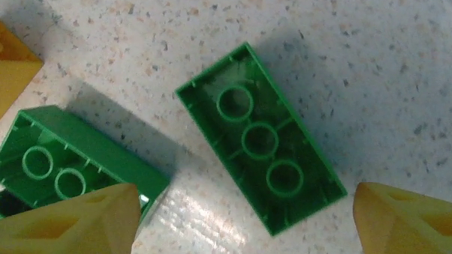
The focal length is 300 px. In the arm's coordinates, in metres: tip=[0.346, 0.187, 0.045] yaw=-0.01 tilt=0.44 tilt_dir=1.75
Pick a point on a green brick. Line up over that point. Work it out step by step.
Green brick: pixel (263, 142)
Going straight down, the gripper lands at: (249, 180)
Gap right in the image ≈ 0.005 m
Gap up in the image ≈ 0.013 m
Image right, in the arm's axes = (cos(yaw), sin(yaw)) = (cos(-0.01), sin(-0.01)) = (1.000, -0.010)
Image up, in the arm's axes = (-sin(yaw), cos(yaw)) = (0.010, 1.000)
Move = gap right × image right + gap up × image up = 0.005 × (1.000, -0.010) + 0.013 × (0.010, 1.000) = (0.005, 0.013) m
New position = tip + move = (0.346, 0.187) + (0.005, 0.013) = (0.351, 0.200) m
Distance to move = √(0.005² + 0.013²) = 0.014 m
Lined up already (within 0.02 m)? 0.014 < 0.02, so yes
